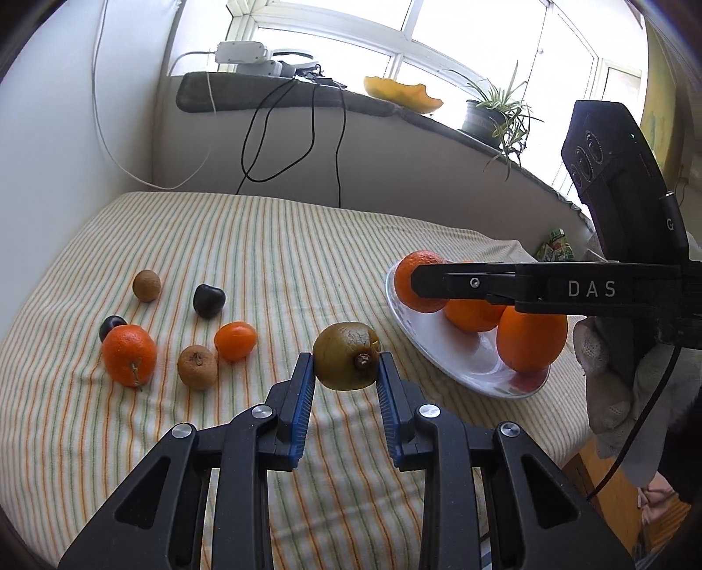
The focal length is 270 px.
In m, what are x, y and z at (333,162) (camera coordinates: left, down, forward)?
(0.023, -0.248, 0.474)

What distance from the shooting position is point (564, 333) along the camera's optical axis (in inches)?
6.26

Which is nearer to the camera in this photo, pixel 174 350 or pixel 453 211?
pixel 174 350

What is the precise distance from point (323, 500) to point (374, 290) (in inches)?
7.57

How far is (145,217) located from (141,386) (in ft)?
0.77

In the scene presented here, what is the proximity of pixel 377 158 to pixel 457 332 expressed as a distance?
0.40 m

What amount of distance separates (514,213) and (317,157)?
586mm

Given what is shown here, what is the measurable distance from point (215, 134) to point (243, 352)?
0.43 m

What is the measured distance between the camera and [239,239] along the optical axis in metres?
0.27

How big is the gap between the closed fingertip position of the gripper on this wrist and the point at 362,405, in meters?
0.05

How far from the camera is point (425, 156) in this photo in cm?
50.6

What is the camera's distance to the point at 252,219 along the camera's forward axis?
1.007 ft

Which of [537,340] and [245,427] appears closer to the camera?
[245,427]

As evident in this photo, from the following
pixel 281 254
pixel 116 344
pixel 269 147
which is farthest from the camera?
pixel 269 147

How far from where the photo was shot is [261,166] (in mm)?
435

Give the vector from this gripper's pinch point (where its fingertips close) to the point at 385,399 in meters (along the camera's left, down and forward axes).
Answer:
(-0.015, 0.004, -0.038)

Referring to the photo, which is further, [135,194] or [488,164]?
[488,164]

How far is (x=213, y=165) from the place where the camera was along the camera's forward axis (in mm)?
412

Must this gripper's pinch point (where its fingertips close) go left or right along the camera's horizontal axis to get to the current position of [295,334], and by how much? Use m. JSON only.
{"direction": "left", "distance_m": 0.036}

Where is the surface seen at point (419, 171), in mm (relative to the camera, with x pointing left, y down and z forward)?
(-161, -260, 526)

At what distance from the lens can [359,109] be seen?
419 millimetres

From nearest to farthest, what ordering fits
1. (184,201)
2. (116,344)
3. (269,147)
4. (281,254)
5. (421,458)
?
(421,458)
(116,344)
(281,254)
(184,201)
(269,147)

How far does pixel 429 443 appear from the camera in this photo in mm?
68

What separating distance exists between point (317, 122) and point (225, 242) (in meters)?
0.31

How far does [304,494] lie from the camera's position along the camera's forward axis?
10.7 centimetres

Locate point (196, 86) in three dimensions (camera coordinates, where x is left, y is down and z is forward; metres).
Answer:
(0.264, -0.364, 0.316)

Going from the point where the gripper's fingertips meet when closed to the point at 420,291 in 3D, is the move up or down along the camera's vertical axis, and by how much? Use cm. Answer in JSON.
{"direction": "up", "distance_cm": 3.5}
